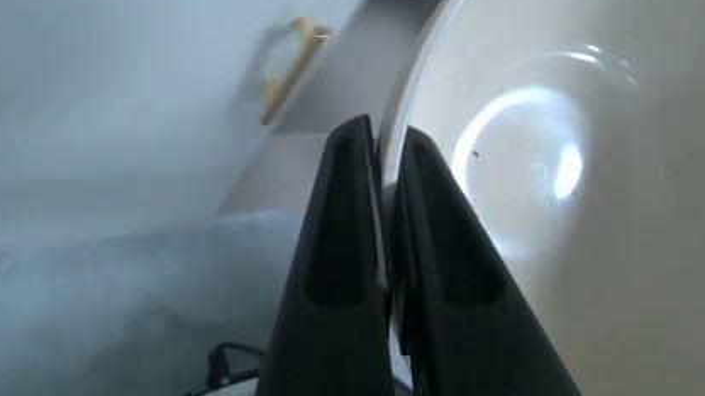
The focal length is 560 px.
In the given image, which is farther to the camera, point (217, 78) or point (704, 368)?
point (217, 78)

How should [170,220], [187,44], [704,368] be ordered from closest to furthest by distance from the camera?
[704,368], [187,44], [170,220]

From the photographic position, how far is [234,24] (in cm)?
37.1

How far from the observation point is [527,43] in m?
0.153

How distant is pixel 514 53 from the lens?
0.502 feet

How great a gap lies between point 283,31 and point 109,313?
2.264ft

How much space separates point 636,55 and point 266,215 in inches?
37.49

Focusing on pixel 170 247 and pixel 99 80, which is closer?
pixel 99 80

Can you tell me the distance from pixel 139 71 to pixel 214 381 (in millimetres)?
488

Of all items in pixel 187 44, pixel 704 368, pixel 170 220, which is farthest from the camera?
pixel 170 220

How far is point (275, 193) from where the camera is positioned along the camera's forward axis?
0.928 m

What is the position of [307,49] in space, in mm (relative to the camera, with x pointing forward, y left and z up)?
(393, 33, 107)

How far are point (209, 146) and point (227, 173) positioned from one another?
100mm

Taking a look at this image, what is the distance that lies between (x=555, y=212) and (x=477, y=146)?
0.035 metres

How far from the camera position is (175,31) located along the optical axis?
1.184ft

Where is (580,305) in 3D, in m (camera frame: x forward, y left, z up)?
(0.172, -0.070, -0.033)

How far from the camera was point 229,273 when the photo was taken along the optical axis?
1.010 m

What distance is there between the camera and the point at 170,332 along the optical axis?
934 mm

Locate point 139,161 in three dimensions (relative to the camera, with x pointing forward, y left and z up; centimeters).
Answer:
(57.3, 22.4, 3.8)

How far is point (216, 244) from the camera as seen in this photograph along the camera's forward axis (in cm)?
101.4

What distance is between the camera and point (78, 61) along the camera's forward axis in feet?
1.205

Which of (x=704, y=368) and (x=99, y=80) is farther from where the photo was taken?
(x=99, y=80)

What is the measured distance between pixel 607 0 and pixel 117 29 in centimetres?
29.7
